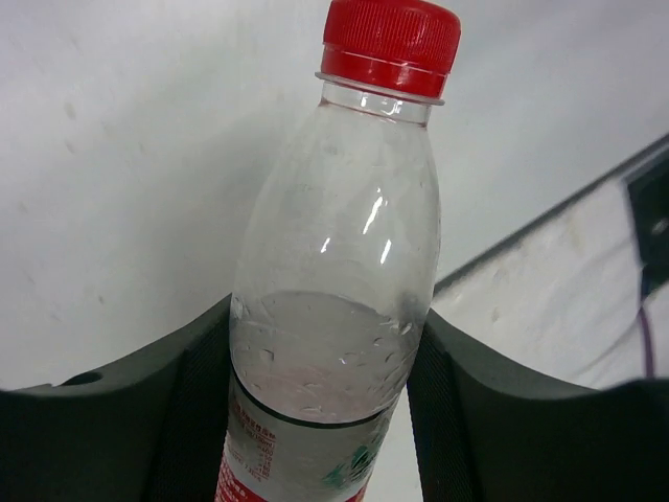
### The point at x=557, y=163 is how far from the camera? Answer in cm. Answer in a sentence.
Seen from the camera, the point at x=557, y=163 lies at a depth of 26.4 cm.

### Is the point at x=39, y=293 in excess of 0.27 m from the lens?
no

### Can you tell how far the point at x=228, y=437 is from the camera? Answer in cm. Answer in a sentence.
From where the picture was taken, the point at x=228, y=437 is about 12.3 cm away.

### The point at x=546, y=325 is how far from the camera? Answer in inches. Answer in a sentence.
Measured from the camera, the point at x=546, y=325 is 12.0 in away.

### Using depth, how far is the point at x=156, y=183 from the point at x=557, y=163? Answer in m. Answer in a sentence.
The segment joining the point at x=156, y=183 and the point at x=557, y=163 has a length of 0.242 m.

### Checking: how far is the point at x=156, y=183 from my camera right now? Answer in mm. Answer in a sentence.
The estimated depth of the point at x=156, y=183 from the camera is 195 mm.

